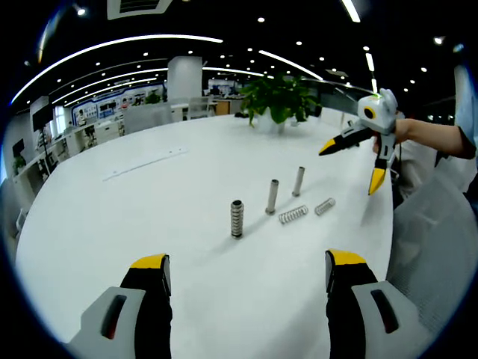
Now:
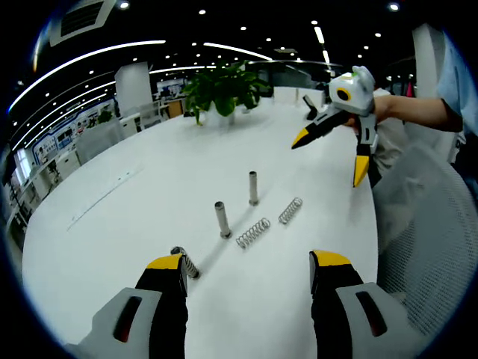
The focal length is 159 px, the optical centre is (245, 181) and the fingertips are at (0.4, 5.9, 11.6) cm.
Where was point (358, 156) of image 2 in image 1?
[375, 169]
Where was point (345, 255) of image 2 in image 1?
[361, 255]
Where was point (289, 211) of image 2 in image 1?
[323, 206]
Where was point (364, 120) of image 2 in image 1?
[384, 138]
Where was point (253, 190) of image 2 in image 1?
[298, 183]
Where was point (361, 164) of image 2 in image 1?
[378, 175]
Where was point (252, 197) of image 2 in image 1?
[295, 189]
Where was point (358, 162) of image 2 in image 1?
[374, 174]
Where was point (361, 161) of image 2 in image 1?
[378, 173]
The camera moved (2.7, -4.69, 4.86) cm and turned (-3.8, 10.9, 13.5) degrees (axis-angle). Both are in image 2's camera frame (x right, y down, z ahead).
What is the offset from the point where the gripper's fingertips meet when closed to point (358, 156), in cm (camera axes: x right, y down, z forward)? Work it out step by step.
Same point in image 1: (375, 169)
Lens distortion: too large to triangulate
Depth ~ 19.4 cm
Right of the camera ~ 17.0 cm
Down from the camera ~ -3.8 cm
Offset = (right, down, depth) - fingertips = (17.0, -3.8, 19.4) - (0.4, 5.9, 11.6) = (16.6, -9.7, 7.8) cm
Between the fingers? no
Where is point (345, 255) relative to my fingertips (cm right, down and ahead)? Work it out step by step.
Same point in image 1: (361, 255)
Lens distortion: too large to triangulate
Depth ~ 16.5 cm
Right of the camera ~ 13.4 cm
Down from the camera ~ 9.9 cm
Offset = (right, down, depth) - fingertips = (13.4, 9.9, 16.5) - (0.4, 5.9, 11.6) = (13.0, 4.0, 4.9) cm
Between the fingers? no
